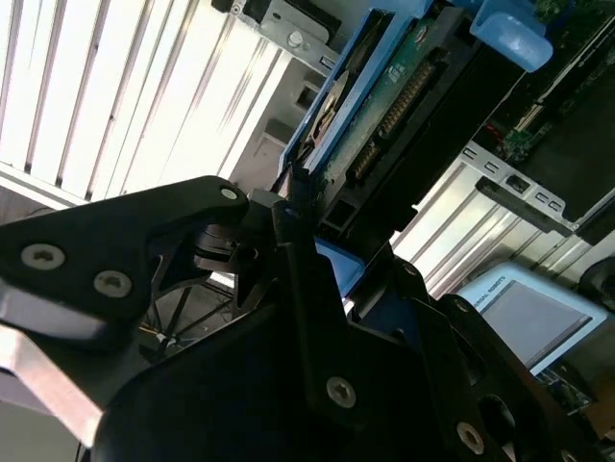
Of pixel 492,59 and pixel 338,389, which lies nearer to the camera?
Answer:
pixel 338,389
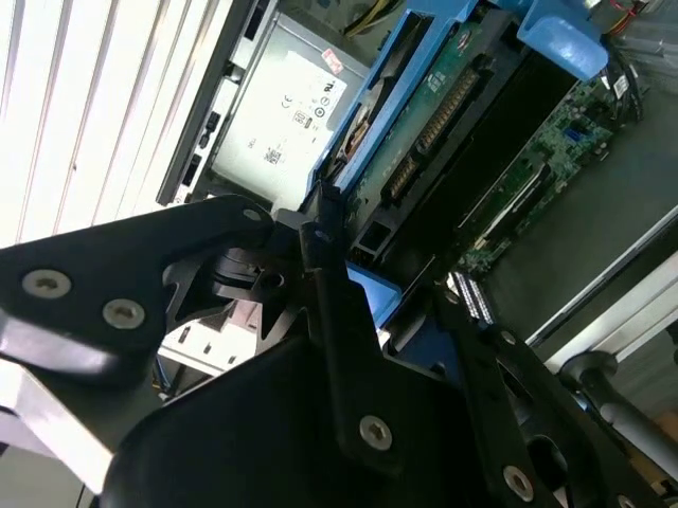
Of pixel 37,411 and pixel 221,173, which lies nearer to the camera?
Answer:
pixel 37,411
